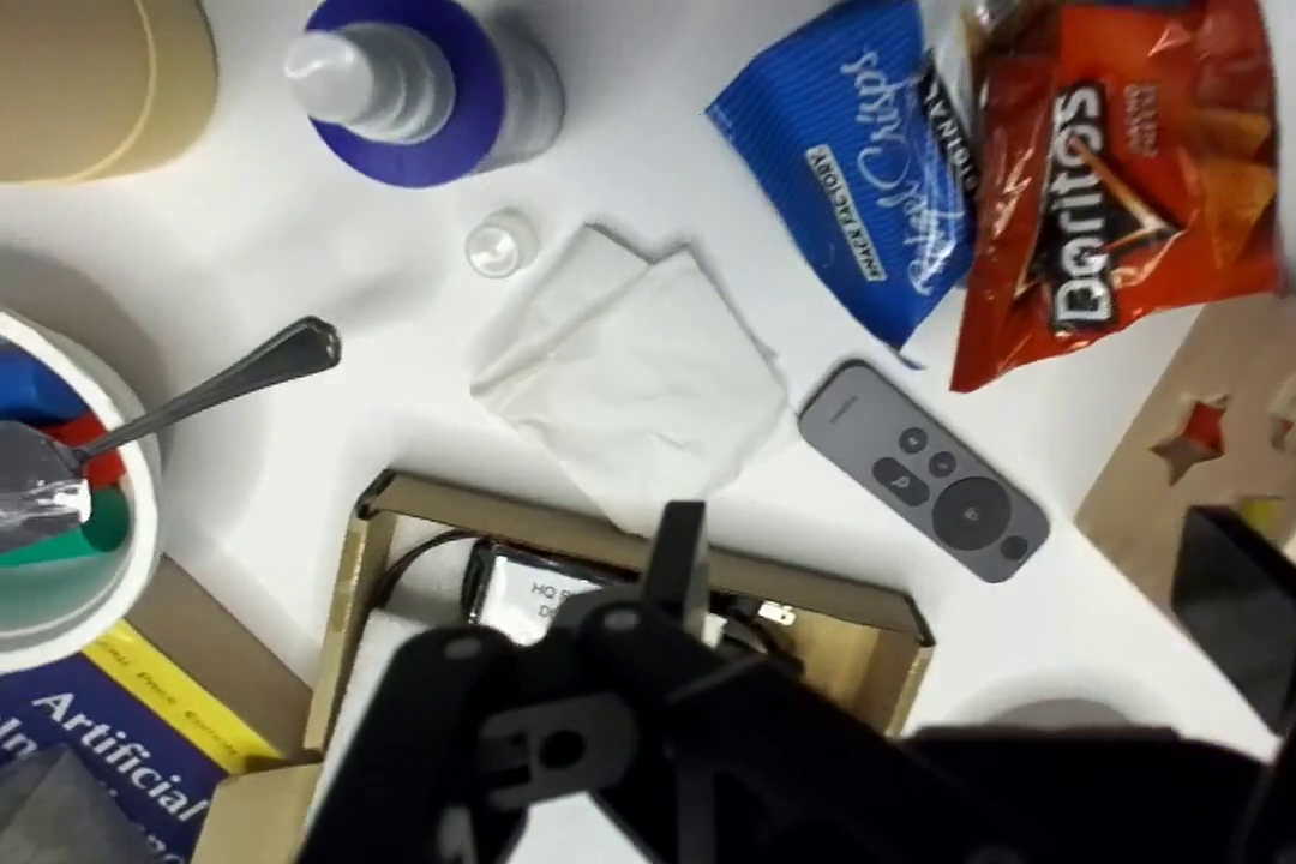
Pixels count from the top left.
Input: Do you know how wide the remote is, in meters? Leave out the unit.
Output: 0.05
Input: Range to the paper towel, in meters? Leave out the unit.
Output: 0.40
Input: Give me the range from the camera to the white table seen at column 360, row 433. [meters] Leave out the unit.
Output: 0.40
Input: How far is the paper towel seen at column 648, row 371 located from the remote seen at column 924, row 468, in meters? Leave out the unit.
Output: 0.14
